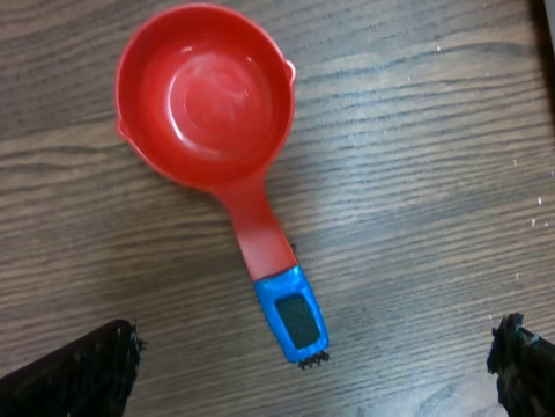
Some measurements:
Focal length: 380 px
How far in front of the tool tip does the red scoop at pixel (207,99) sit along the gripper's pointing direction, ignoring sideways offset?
Close to 9.3 centimetres.
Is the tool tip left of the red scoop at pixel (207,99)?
No
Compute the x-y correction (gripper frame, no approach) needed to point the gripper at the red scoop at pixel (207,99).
The gripper should go 4.8 centimetres to the left and 4.4 centimetres up.
